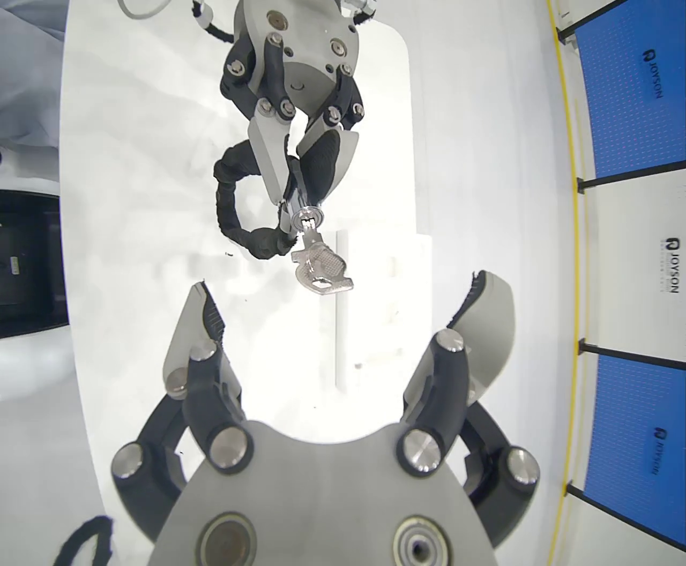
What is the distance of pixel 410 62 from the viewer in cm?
133.6

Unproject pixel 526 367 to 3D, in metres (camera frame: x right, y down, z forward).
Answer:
(1.441, 0.724, 1.871)

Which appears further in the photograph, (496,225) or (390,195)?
(496,225)

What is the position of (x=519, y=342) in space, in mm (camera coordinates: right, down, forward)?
(1338, 510, 1818)

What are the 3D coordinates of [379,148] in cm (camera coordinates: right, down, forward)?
(8.7, -25.4, 52.0)

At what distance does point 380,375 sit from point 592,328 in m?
2.914

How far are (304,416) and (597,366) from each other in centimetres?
309.6

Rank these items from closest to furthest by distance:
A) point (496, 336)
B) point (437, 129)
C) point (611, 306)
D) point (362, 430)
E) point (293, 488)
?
1. point (293, 488)
2. point (496, 336)
3. point (362, 430)
4. point (437, 129)
5. point (611, 306)

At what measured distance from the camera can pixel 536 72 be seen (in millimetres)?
1900

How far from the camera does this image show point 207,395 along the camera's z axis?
0.072 meters

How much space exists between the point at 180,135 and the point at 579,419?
3725mm

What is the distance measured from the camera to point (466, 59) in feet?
5.015

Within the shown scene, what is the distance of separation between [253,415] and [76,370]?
0.259 metres

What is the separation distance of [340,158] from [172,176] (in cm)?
33.7

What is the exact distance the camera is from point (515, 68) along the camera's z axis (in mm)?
1769

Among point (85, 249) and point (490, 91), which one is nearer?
point (85, 249)

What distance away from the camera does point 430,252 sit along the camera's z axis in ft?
1.750

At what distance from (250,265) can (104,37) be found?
38.6 centimetres

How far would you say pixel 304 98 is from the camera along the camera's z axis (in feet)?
0.539

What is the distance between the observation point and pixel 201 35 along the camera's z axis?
37.4 centimetres

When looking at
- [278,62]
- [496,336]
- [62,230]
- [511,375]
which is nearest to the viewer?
[496,336]

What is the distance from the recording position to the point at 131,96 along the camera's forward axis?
34.1cm

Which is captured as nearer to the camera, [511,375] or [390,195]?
[390,195]
